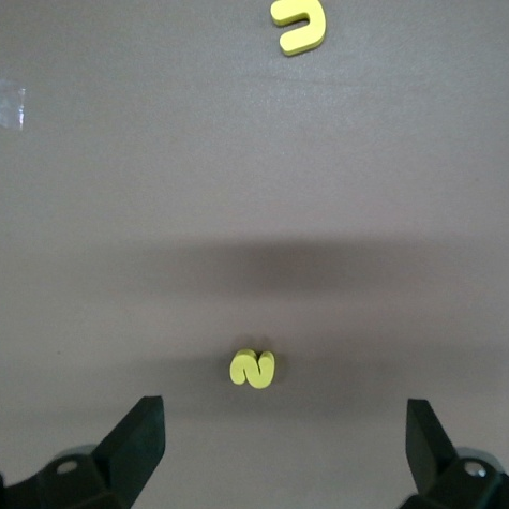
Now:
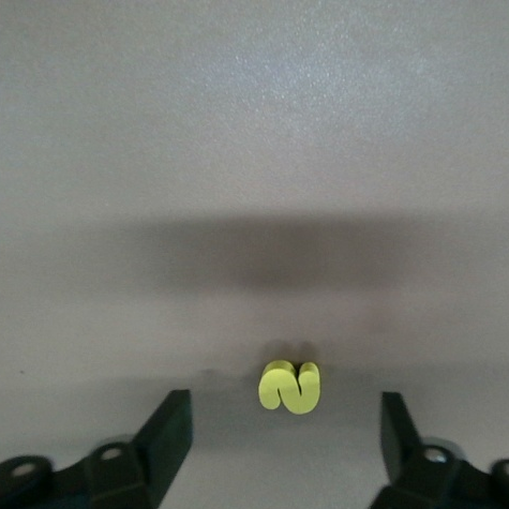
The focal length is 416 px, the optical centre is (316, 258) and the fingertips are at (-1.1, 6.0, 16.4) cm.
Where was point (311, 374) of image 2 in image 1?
[268, 359]
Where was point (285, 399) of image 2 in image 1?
[250, 376]
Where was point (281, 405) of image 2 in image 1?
[246, 381]
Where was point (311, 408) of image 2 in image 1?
[267, 384]
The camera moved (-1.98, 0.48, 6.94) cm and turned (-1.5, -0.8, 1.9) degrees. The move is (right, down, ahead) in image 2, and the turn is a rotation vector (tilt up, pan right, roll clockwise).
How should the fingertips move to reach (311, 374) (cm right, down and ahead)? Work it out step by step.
Same point in image 1: (268, 359)
Lens distortion: small
Without the rotation = (268, 359) rotated by (1.5, 0.8, -1.9) degrees = (277, 349)
Shift in x = 277 − 311 = -34 px
Pixels from centre = 277 − 316 = -39 px
Depth = (focal length × move right − pixels from centre × move ahead) ÷ shift = (416 × (-1.98) − (-39) × 6.94) ÷ (-34) = (-823.68 − (-270.66)) ÷ (-34) = -553.02 ÷ (-34) = 16.3 cm
Right of the camera = (x − centre x) × depth ÷ focal length = (311 − 316) × 16.3 ÷ 416 = -0.2 cm
Down from the camera = (y − centre y) × depth ÷ focal length = (374 − 258) × 16.3 ÷ 416 = 4.5 cm
From the fingertips = (right, down, depth) − fingertips = (-0.2, 4.5, 16.3) − (-1.1, 6.0, 16.4) = (0.9, -1.5, -0.1) cm
Between the fingers? maybe
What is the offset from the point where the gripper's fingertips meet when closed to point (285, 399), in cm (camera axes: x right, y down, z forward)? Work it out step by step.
Same point in image 1: (250, 376)
Lens distortion: small
Without the rotation = (250, 376) rotated by (1.5, 0.8, -1.9) degrees = (260, 366)
Shift in y = 366 − 399 = -33 px
Pixels from centre = 366 − 258 = 108 px
Depth = (focal length × move down − pixels from centre × move ahead) ÷ shift = (416 × 0.48 − 108 × 6.94) ÷ (-33) = (199.68 − 749.52) ÷ (-33) = -549.84 ÷ (-33) = 16.7 cm
Right of the camera = (x − centre x) × depth ÷ focal length = (285 − 316) × 16.7 ÷ 416 = -1.2 cm
Down from the camera = (y − centre y) × depth ÷ focal length = (399 − 258) × 16.7 ÷ 416 = 5.7 cm
From the fingertips = (right, down, depth) − fingertips = (-1.2, 5.7, 16.7) − (-1.1, 6.0, 16.4) = (-0.1, -0.3, 0.3) cm
Between the fingers? yes
